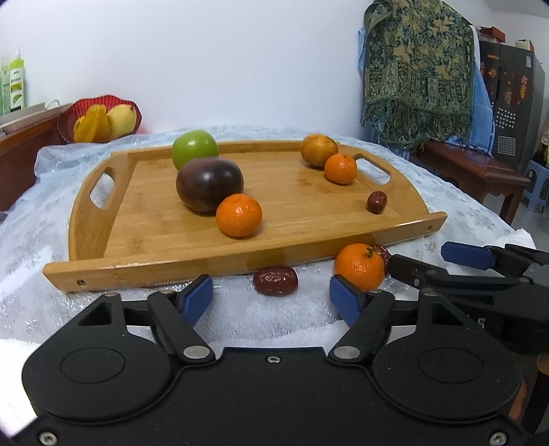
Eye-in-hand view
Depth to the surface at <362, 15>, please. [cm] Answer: 64.2 centimetres
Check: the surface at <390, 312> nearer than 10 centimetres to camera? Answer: yes
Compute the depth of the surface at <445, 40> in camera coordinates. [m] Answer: 0.644 metres
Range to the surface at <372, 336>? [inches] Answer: 2.6 inches
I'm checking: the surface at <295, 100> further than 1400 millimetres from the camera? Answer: no
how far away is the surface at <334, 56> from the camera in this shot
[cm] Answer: 70.4 centimetres
